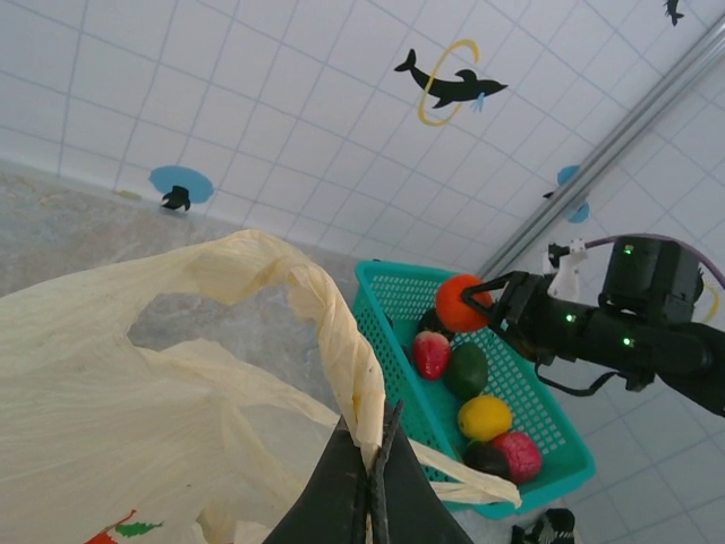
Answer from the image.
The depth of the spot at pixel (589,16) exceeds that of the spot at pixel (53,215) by 87 mm.
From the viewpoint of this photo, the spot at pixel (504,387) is 677 mm away.
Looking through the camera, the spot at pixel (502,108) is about 697 mm away.
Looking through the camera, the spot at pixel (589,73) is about 686 mm away.
